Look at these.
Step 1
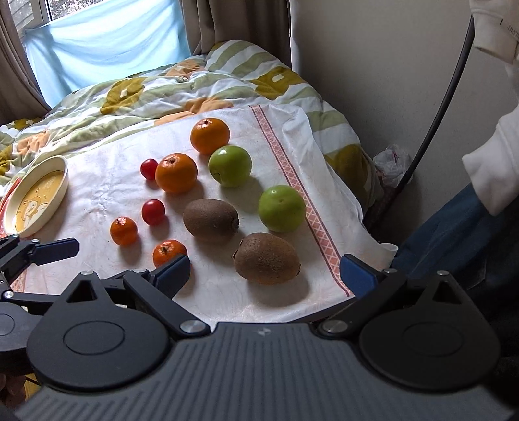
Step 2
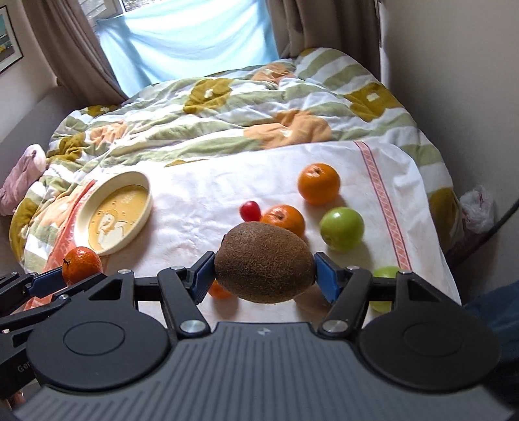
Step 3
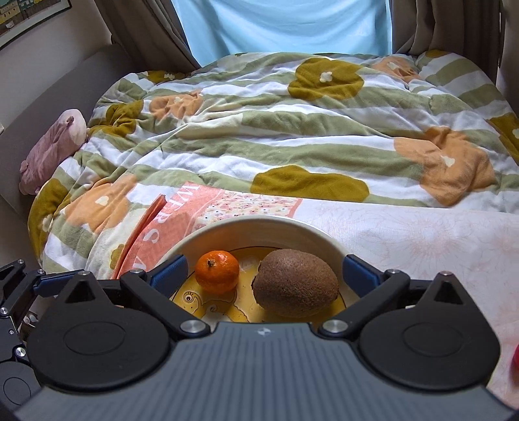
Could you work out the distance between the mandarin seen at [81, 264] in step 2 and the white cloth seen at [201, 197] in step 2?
27.0cm
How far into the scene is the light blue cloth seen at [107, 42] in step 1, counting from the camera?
106.9cm
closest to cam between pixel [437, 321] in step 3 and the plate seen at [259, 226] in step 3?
pixel [437, 321] in step 3
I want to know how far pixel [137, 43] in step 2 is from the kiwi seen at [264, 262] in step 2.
177.2cm
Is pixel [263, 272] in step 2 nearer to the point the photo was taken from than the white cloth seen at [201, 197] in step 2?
yes
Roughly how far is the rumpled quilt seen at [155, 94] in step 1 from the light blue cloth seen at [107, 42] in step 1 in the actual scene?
86.0cm
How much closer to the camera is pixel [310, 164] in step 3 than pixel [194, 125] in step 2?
34.7cm
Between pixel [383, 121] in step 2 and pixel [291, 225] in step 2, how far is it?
59.9cm
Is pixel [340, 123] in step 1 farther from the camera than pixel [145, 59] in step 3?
no
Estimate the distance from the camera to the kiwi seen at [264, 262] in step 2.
11.5cm
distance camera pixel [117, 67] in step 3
106.7cm
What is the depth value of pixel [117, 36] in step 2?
114.8cm
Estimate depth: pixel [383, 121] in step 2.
68.0cm
